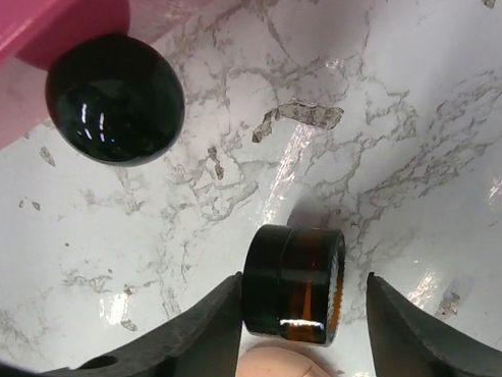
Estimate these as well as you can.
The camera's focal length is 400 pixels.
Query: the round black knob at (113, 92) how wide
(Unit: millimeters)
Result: approximately 29mm
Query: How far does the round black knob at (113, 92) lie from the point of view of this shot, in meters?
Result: approximately 0.09m
